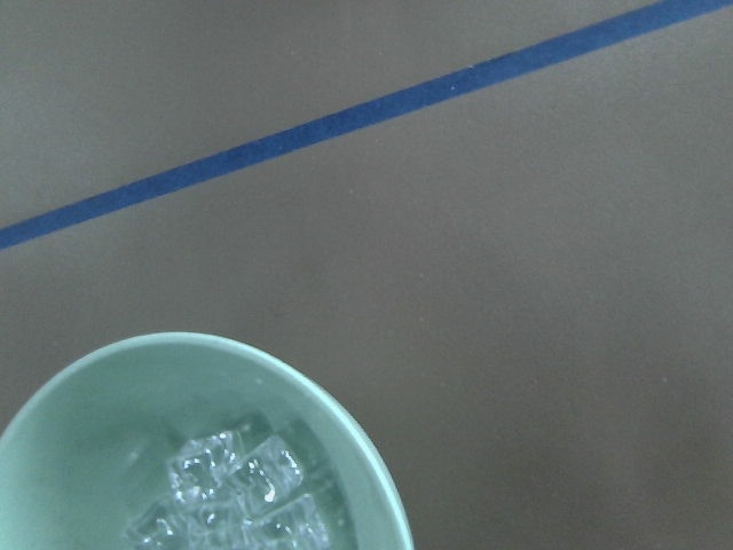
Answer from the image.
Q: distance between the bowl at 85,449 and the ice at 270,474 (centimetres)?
Somewhere around 6.2 centimetres.
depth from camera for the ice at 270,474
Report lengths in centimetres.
The camera is 18.4 centimetres from the ice at 270,474.
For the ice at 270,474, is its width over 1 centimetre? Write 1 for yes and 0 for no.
1
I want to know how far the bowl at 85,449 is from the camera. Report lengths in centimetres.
It's 17.6 centimetres away.
